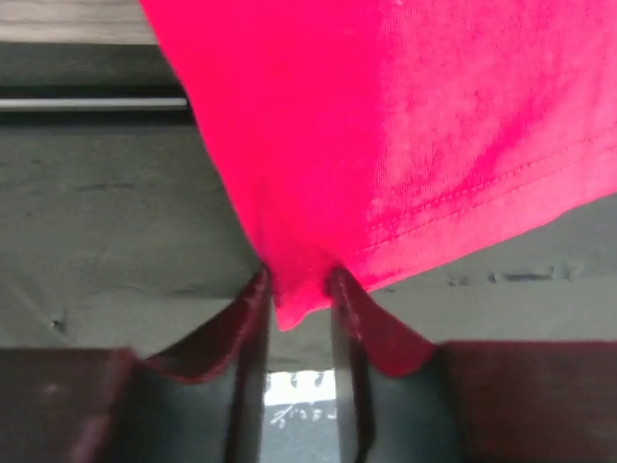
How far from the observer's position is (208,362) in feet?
0.25

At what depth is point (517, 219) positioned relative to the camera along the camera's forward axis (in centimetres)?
14.4

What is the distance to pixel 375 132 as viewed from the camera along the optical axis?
121mm

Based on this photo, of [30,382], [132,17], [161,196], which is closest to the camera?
[30,382]

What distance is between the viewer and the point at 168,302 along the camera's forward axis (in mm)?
151

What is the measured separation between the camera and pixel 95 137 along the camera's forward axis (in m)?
0.12

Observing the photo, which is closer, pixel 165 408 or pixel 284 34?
pixel 165 408

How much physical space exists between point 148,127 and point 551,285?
5.99 inches

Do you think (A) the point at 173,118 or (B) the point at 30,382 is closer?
(B) the point at 30,382

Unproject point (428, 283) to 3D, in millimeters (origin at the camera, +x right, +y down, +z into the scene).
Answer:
(43, 19, 160)

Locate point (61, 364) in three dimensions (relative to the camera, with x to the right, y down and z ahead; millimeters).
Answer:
(-19, 10, 34)

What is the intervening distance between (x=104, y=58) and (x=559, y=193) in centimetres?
13.7

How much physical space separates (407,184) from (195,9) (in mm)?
73

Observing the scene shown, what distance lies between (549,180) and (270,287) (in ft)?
0.30

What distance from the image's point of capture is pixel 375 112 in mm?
117

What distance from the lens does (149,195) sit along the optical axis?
5.00 inches

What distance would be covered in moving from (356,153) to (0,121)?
91 millimetres

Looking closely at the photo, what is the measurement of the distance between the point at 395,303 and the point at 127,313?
93mm

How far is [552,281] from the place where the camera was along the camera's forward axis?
0.17 m

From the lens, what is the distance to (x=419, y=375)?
42 mm

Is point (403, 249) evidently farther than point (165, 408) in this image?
Yes

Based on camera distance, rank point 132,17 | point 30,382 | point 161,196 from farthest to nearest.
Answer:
point 161,196 → point 132,17 → point 30,382

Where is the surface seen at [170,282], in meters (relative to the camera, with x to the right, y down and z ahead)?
(-0.045, 0.016, 0.146)
